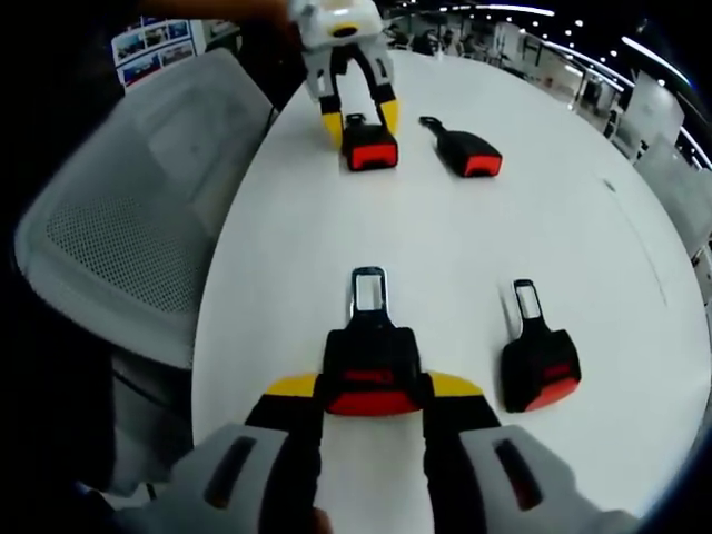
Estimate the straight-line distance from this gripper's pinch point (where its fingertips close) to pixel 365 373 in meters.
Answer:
0.026

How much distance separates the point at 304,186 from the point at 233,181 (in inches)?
4.98

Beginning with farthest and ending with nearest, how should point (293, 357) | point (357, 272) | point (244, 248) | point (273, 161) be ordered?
point (273, 161), point (244, 248), point (357, 272), point (293, 357)

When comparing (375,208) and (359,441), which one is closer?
(359,441)

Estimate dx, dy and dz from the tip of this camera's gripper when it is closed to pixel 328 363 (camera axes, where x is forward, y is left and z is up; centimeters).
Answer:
(-1.2, 2.2, 1.6)

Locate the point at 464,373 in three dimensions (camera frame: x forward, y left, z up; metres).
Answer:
(0.123, -0.060, -0.060)

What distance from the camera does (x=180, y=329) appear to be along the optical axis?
0.142m

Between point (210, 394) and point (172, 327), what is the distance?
64 millimetres

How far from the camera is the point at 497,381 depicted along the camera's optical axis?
0.385ft

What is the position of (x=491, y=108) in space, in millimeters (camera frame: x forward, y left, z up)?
(348, -265, 342)

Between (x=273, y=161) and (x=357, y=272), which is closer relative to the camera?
(x=357, y=272)

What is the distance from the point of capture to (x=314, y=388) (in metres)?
0.089

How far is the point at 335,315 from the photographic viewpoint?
14.6 cm

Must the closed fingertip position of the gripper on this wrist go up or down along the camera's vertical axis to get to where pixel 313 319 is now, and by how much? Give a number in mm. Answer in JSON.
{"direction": "up", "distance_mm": 32}

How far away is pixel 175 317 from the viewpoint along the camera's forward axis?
14.3cm

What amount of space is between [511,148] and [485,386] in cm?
31.3

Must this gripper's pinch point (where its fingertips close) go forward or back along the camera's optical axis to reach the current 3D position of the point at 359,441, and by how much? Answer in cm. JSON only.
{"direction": "back", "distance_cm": 1.9}

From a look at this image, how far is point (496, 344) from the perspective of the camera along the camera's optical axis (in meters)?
0.129

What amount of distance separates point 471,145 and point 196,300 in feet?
0.984

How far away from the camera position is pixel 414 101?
13.24 inches

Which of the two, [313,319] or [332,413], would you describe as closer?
[332,413]

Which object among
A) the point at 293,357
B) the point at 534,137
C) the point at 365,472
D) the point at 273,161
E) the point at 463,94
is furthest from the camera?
the point at 463,94

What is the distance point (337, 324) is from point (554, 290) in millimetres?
171

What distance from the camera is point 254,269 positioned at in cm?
16.6

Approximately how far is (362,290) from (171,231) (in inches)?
7.51

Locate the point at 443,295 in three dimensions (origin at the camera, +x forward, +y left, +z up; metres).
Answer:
(0.149, -0.053, -0.015)

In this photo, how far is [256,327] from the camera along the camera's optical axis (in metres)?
0.143
